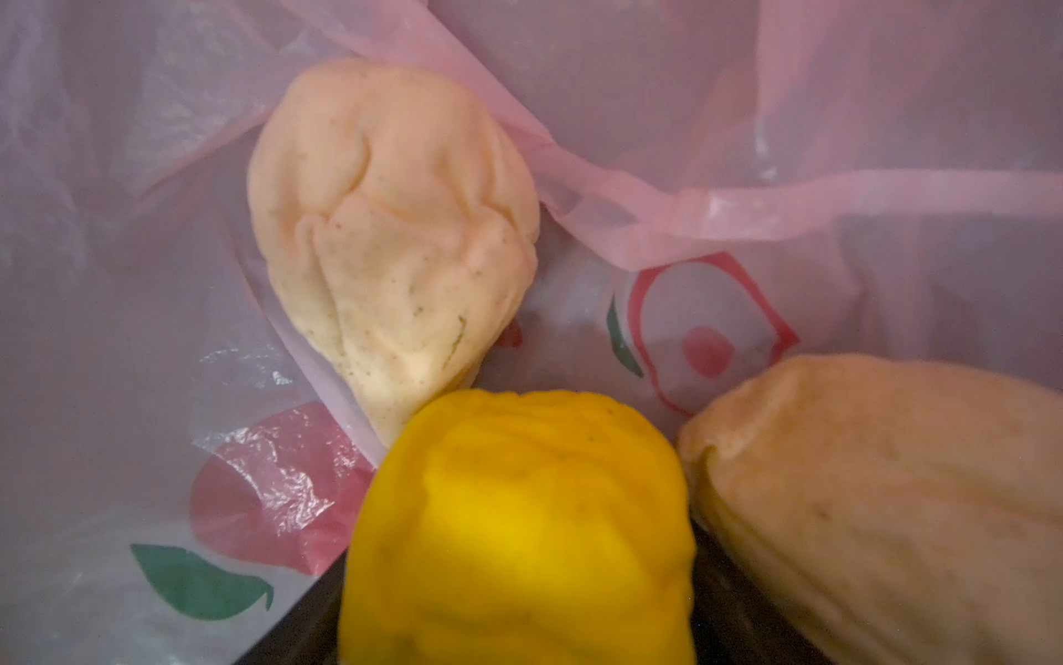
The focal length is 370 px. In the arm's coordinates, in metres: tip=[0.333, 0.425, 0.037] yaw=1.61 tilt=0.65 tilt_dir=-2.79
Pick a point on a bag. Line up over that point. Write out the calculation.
Bag: pixel (104, 201)
Spot straight below the gripper: (536, 510)
Offset right in the picture ≈ -0.185 m
Offset up in the picture ≈ 0.107 m
Picture right, in the arm's axes = (cos(yaw), sin(yaw)) = (cos(1.61), sin(1.61)) = (-0.039, 0.999)
Picture up, in the arm's axes = (-sin(yaw), cos(yaw)) = (-0.999, -0.039)
Move = offset right · picture right + offset up · picture up = -0.185 · (-0.039, 0.999) + 0.107 · (-0.999, -0.039) = (-0.100, -0.189) m
New position = tip + move = (0.333, 0.425) + (-0.100, -0.189) = (0.233, 0.236) m
Distance to move = √((-0.100)² + (-0.189)²) = 0.214 m
Lined up before moving (within 0.02 m)? 0.214 ≥ 0.02, so no
